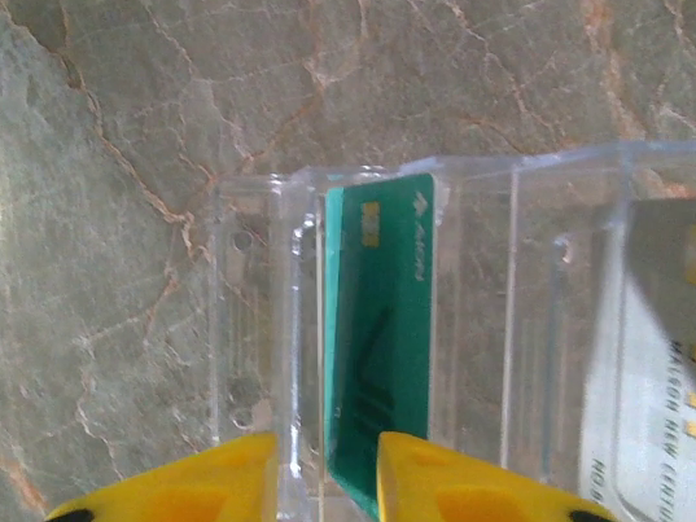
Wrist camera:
I need to know: is the green card near (x=379, y=336) over 8.7 inches from the camera? Yes or no? No.
Of the spot at pixel (x=205, y=495) and the spot at pixel (x=51, y=411), which lies nearer to the camera? The spot at pixel (x=205, y=495).
what is distance of the spot at pixel (x=642, y=75) to the camera 7.4 inches.
Which one is more in the foreground, the spot at pixel (x=504, y=478) or the spot at pixel (x=640, y=143)? The spot at pixel (x=504, y=478).
